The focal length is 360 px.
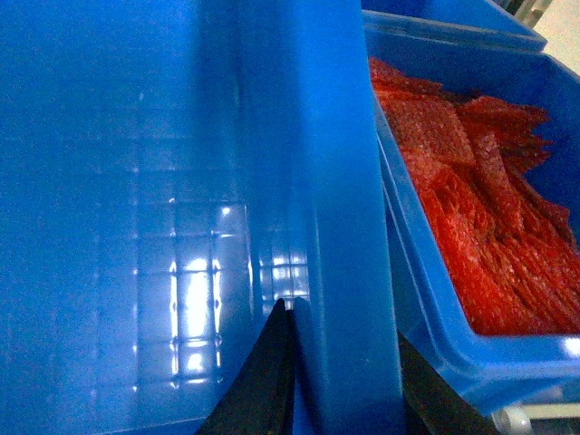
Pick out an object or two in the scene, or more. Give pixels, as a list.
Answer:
- white roller (513, 422)

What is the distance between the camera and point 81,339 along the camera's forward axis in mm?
197

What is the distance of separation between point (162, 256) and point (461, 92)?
0.569 m

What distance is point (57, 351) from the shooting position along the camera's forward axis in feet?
0.636

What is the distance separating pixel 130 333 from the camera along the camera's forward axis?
0.660 ft

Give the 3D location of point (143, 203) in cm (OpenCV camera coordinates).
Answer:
(-9.1, -1.3, 21.6)

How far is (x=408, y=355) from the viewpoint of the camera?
7.6 cm

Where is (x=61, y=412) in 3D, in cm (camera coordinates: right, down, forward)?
(-12.1, 9.6, 18.7)

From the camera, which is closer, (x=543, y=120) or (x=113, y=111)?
(x=113, y=111)

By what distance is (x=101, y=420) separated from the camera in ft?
0.622

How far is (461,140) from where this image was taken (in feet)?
1.545

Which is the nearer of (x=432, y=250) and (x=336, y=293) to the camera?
(x=336, y=293)

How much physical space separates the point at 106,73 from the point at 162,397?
0.657 feet

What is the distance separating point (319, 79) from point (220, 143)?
0.176 m

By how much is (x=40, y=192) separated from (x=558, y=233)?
1.640 ft

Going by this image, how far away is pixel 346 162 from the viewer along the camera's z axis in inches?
2.71

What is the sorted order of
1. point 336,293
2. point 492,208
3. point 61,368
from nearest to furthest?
point 336,293
point 61,368
point 492,208

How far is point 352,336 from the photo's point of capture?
0.066 m
